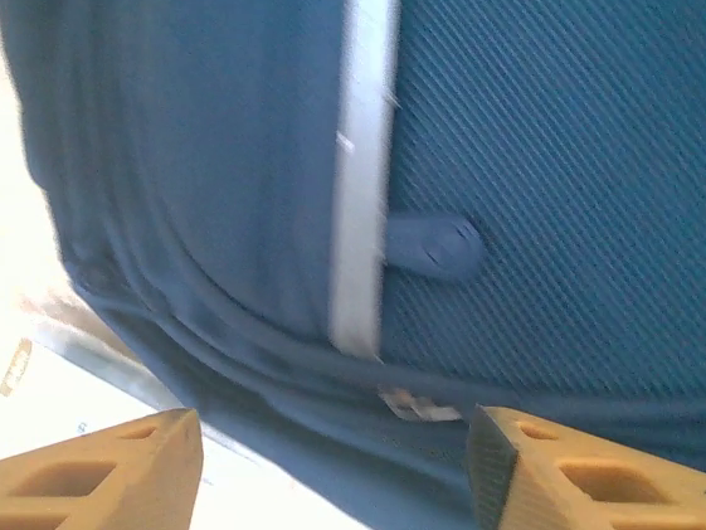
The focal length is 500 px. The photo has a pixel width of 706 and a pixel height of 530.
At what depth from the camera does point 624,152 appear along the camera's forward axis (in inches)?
3.99

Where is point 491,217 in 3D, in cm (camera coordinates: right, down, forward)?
(2.9, -1.0, 10.5)

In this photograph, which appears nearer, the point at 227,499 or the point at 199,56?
the point at 199,56

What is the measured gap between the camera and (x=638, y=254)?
0.332 feet

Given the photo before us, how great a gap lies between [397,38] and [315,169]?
0.110ft

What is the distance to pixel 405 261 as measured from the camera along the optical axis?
10.7 cm

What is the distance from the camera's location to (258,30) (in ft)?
0.374

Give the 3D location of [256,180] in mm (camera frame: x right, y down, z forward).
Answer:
(-23, -20, 117)

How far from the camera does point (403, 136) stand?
0.108 metres

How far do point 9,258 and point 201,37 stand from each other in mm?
165

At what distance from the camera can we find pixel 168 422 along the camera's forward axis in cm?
8.3

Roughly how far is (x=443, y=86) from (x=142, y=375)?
160 millimetres

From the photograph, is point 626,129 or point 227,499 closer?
point 626,129

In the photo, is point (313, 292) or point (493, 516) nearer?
point (493, 516)

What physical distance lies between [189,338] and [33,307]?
0.425ft

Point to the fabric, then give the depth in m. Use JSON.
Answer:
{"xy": [539, 105], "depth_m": 0.104}

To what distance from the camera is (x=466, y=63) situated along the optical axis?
0.348 ft

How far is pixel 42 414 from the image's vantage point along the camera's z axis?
206 millimetres
